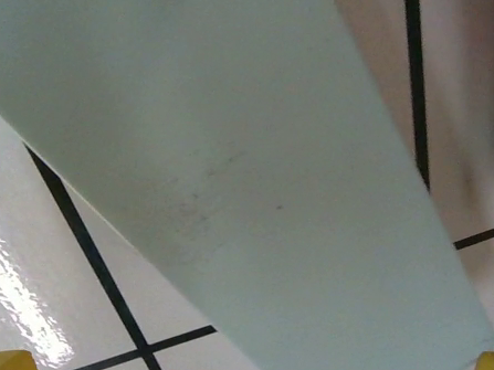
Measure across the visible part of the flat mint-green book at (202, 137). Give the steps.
Physical size ≈ 6.5 cm
Endpoints: (114, 228), (333, 3)
Apparent size = √((333 − 114)² + (228 − 3)²) = 314 px
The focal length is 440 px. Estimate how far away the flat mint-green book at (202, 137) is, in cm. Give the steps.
Depth = focal length × physical size ÷ apparent size = 440 × 6.5 ÷ 314 = 9.1 cm
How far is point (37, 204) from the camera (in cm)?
11.6
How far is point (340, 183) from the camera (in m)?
0.103
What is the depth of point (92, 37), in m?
0.079
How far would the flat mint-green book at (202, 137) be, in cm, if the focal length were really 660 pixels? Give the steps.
Depth = focal length × physical size ÷ apparent size = 660 × 6.5 ÷ 314 = 13.7 cm
